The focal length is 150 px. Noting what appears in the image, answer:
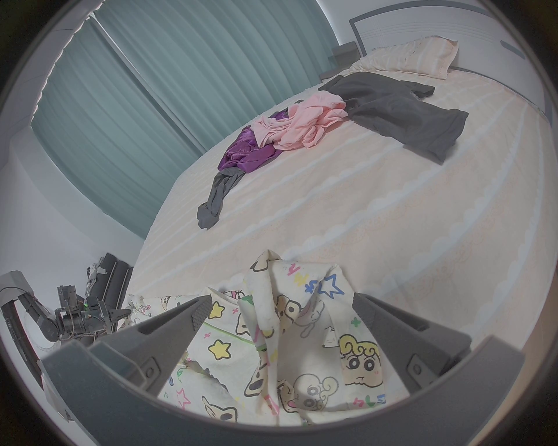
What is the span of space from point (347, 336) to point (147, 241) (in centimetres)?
85.8

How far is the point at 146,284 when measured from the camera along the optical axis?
343 millimetres

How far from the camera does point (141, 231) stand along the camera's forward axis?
1677 mm

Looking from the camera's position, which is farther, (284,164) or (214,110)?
(214,110)

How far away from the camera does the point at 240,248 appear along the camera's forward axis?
0.229m

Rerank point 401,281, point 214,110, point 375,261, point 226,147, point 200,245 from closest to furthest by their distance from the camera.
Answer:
point 401,281, point 375,261, point 200,245, point 226,147, point 214,110

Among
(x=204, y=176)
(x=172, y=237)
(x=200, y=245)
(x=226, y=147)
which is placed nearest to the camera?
(x=200, y=245)

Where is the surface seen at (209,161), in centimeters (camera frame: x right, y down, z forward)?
(-39.2, -35.0, 77.1)

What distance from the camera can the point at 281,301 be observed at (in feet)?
0.354

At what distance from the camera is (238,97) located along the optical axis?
108.4cm

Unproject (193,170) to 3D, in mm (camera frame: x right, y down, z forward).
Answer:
(-574, -353, 897)

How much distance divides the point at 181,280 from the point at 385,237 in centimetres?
34.3

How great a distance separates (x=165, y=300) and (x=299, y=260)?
0.901 ft

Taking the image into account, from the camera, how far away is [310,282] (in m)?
0.110

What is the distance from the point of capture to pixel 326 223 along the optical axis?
7.02 inches

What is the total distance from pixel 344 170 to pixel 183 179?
1.060m

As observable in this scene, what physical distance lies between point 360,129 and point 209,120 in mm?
1411

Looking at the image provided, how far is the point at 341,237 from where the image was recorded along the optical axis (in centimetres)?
15.8

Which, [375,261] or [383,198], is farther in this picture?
[383,198]

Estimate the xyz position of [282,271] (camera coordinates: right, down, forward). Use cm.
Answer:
(0.3, 3.9, 12.2)

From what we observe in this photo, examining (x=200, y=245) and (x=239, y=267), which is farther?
(x=200, y=245)

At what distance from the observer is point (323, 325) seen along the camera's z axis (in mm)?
116

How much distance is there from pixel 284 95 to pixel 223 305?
5.416 feet
